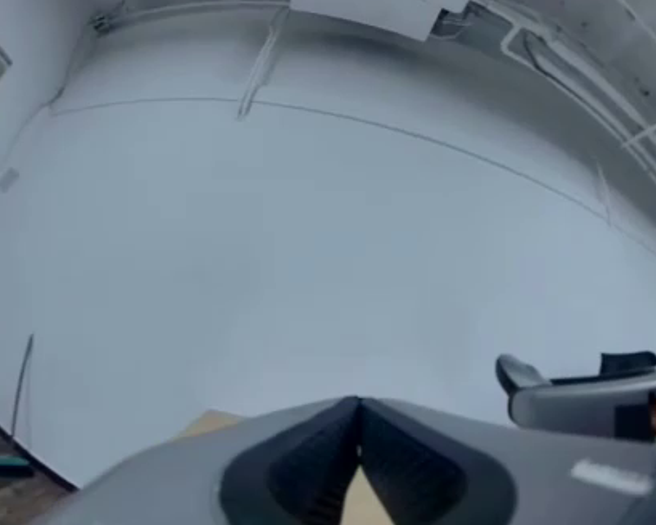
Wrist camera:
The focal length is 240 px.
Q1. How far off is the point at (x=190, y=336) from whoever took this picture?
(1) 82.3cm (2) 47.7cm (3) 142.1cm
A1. 1

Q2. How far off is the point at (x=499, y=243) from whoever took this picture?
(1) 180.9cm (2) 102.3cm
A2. 2

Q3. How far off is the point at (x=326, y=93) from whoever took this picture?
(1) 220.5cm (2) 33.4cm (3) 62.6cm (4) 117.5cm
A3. 4

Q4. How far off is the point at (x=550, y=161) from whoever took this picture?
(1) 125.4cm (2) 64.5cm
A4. 1

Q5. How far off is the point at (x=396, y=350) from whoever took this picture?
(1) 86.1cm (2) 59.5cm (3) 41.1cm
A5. 1

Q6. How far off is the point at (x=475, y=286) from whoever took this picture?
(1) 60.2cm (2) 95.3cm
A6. 2

